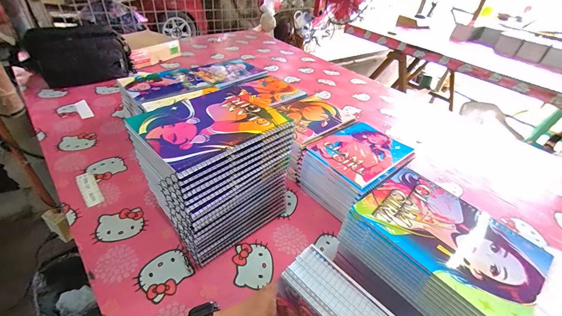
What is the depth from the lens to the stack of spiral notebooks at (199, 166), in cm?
45.1
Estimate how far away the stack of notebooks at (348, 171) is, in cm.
58.7
